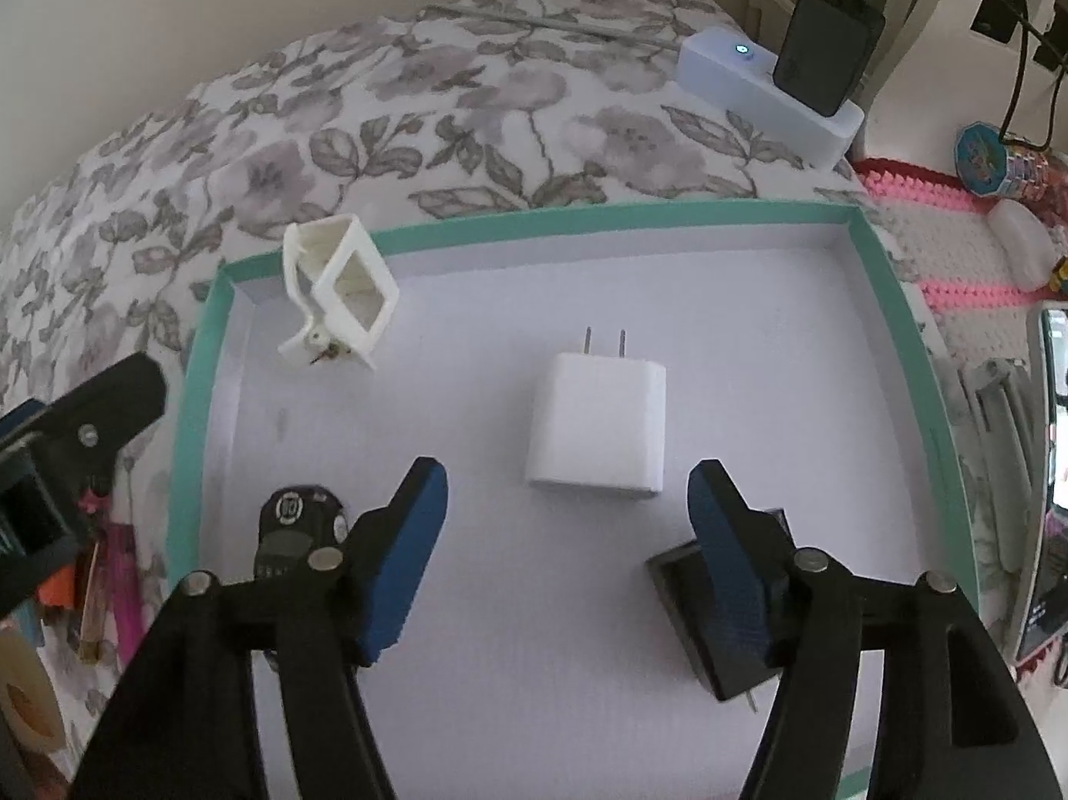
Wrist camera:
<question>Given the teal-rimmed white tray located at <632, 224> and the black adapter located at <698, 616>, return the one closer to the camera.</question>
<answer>the black adapter</answer>
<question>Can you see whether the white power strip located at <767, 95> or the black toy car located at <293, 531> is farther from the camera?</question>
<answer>the white power strip</answer>
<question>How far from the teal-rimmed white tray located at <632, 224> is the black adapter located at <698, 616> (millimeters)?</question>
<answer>~145 mm</answer>
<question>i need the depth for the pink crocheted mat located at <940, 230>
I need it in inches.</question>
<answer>~9.1 in</answer>
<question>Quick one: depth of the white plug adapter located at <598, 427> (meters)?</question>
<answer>~0.142 m</answer>
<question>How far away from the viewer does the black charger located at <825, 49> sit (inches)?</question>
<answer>~7.1 in</answer>
